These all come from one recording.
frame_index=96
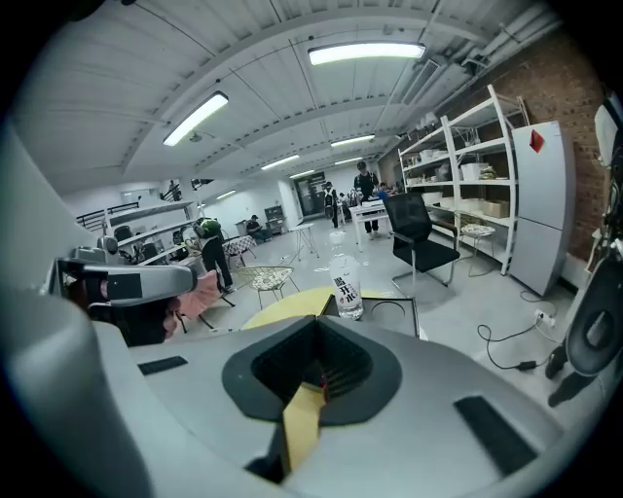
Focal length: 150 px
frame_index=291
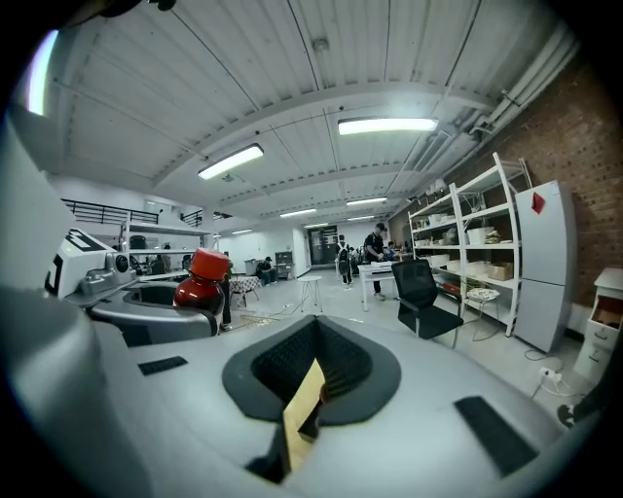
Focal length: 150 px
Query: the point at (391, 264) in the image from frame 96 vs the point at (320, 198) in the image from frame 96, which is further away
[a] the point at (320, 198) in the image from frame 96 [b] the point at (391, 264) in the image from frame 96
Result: a
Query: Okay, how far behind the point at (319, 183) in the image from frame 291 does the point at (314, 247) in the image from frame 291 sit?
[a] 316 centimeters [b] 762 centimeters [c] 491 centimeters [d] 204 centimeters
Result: d
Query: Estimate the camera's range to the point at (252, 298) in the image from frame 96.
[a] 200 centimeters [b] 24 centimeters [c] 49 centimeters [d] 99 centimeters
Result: a
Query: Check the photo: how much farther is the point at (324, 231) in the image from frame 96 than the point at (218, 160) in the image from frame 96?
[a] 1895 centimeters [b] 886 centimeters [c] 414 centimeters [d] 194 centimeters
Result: d
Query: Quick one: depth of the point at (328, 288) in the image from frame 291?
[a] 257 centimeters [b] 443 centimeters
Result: b
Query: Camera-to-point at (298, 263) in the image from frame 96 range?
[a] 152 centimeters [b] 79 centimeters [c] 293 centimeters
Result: c
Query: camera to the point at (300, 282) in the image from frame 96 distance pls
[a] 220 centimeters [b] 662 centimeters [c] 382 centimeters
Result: a
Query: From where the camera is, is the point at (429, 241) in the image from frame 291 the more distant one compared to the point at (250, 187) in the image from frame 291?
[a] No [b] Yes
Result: a
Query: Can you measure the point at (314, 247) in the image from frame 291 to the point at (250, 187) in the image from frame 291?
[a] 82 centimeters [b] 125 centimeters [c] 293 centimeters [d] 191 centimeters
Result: c
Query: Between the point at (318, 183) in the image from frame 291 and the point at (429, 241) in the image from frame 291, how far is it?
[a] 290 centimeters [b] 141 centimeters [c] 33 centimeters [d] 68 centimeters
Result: a
